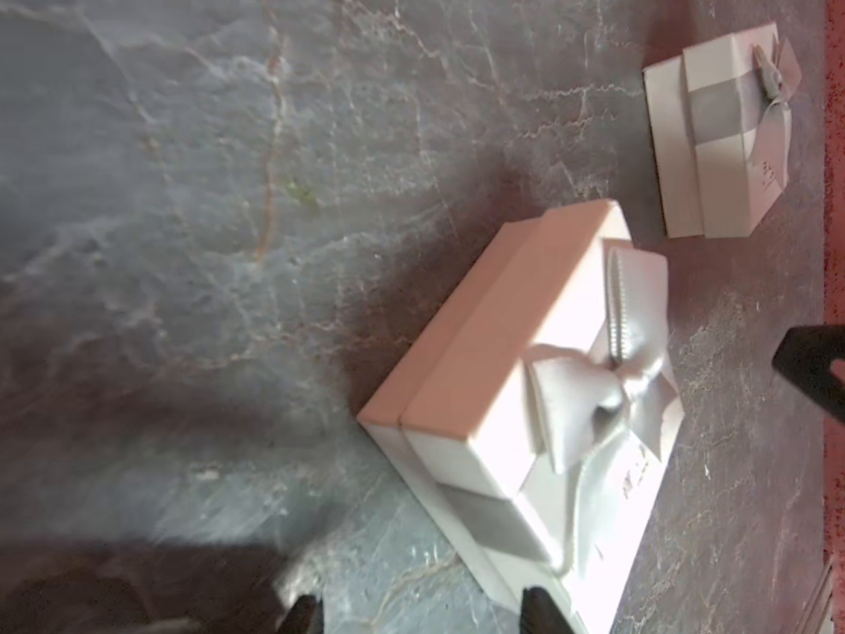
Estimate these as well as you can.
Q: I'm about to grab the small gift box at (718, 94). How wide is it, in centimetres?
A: Edge to edge, the small gift box at (718, 94) spans 6.2 cm.
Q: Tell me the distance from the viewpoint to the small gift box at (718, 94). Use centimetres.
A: The small gift box at (718, 94) appears at a camera distance of 20.2 cm.
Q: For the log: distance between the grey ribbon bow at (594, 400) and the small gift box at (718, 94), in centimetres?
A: A string stretched from the grey ribbon bow at (594, 400) to the small gift box at (718, 94) would measure 16.5 cm.
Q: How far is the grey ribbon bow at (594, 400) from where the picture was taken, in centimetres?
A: The grey ribbon bow at (594, 400) lies at roughly 10.2 cm from the camera.
